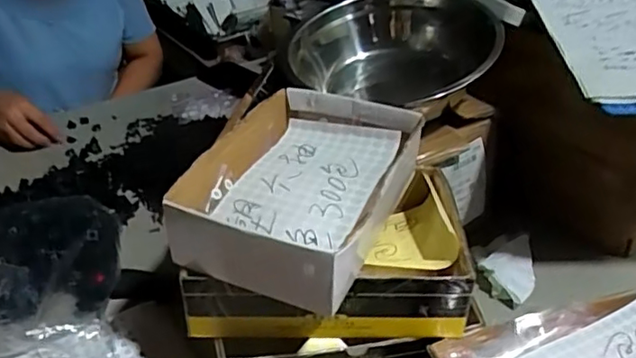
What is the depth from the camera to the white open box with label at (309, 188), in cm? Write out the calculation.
Opposite edges: (163, 198), (362, 267)
Physical span across the line of sight ≈ 19.6 cm
Span in pixels = √((362 - 163)² + (267 - 198)²) = 211 px
Focal length ≈ 590 px
Depth = focal length · physical span / span in pixels = 590 · 19.6 / 211 = 54.8 cm
